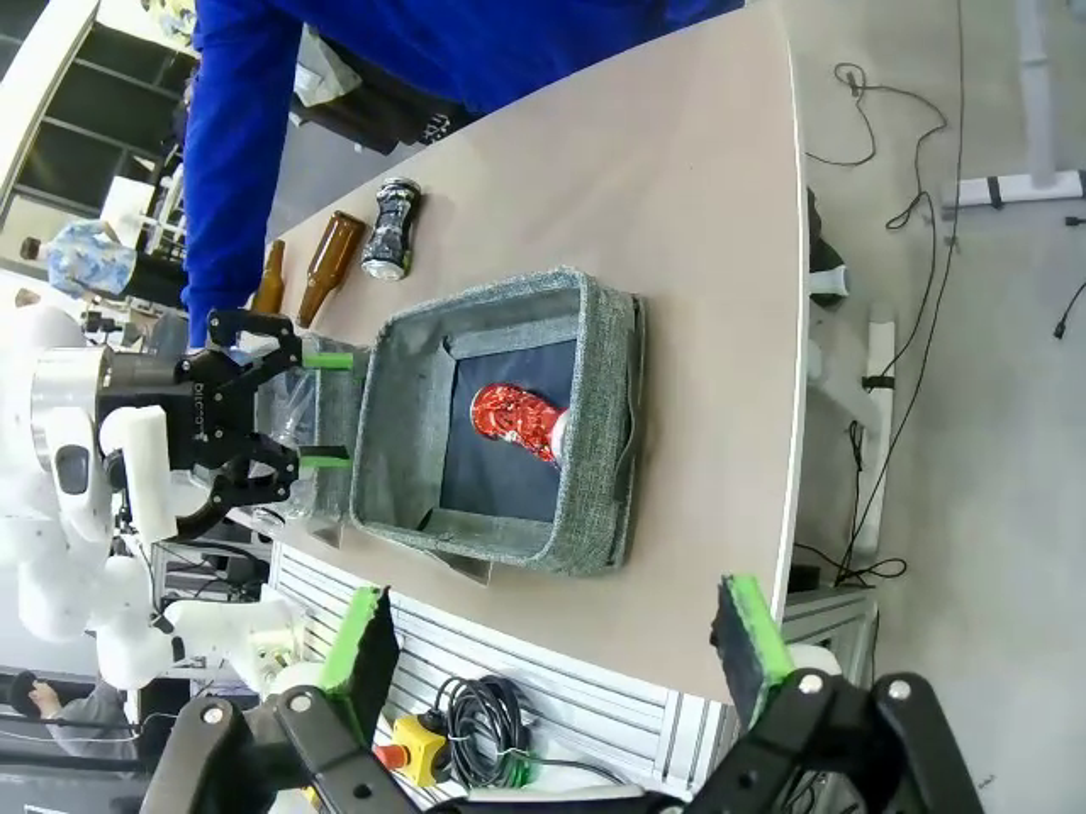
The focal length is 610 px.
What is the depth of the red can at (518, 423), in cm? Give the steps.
True span ~ 4.3 cm
Endpoints: (511, 441), (531, 394)
Span in the image = sqrt((531 - 511)**2 + (441 - 394)**2) = 51 px
Distance = focal length * true span / span in the image = 610 * 4.3 / 51 = 51.4 cm
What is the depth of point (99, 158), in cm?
396.0
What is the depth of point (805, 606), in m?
0.818
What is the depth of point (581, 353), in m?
0.421
